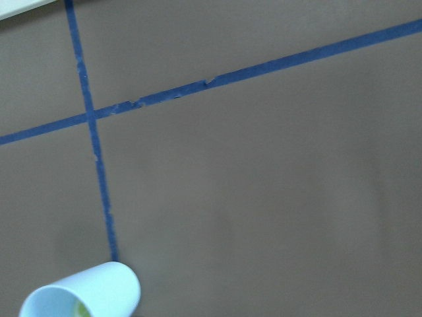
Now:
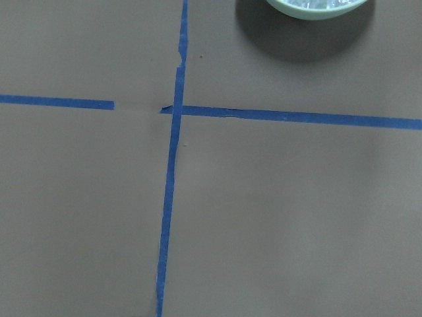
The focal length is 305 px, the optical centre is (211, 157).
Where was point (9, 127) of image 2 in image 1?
[280, 102]
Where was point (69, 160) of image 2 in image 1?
[386, 116]
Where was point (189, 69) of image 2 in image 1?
out of view
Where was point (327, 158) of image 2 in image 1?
out of view
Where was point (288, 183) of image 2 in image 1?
out of view
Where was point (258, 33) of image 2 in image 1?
out of view
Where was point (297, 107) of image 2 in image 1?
out of view
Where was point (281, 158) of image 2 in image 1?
out of view
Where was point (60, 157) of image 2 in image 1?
[371, 116]
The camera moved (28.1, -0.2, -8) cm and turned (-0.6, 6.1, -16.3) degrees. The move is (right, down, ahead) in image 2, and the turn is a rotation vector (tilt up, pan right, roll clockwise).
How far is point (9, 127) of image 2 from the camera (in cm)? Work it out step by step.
Same point in image 1: (280, 102)
Lens distortion: small
Without the rotation = (280, 102) rotated by (0.6, -6.1, 16.3) degrees = (260, 117)
Disparity in x = 260 - 9 = 251 px
Pixels from centre = 260 - 211 = 49 px
Depth = (focal length * move right - pixels from centre * move ahead) / disparity = (305 * 28.1 - 49 * (-8)) / 251 = (8570.5 - (-392)) / 251 = 8962.5 / 251 = 35.7 cm
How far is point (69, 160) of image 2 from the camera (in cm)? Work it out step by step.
Same point in image 1: (386, 116)
Lens distortion: small
Without the rotation = (386, 116) rotated by (0.6, -6.1, 16.3) degrees = (350, 159)
Disparity in x = 350 - 69 = 281 px
Pixels from centre = 350 - 211 = 139 px
Depth = (focal length * move right - pixels from centre * move ahead) / disparity = (305 * 28.1 - 139 * (-8)) / 281 = (8570.5 - (-1112)) / 281 = 9682.5 / 281 = 34.5 cm
